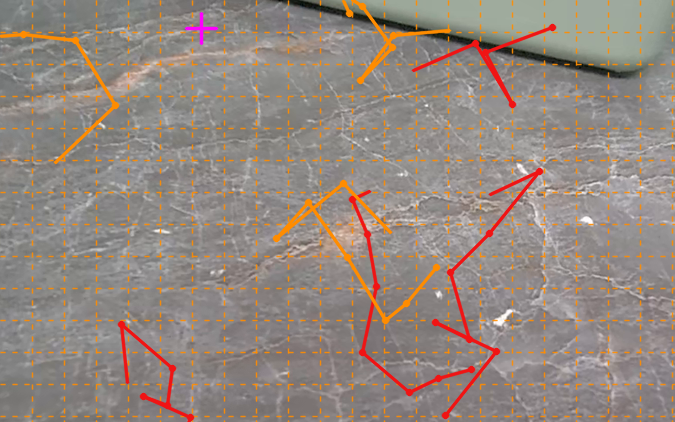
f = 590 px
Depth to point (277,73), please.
24.8 cm

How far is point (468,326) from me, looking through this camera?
16.1 cm

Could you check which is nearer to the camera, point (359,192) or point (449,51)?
point (359,192)

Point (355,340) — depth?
16.2 cm

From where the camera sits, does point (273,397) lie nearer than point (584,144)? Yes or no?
yes

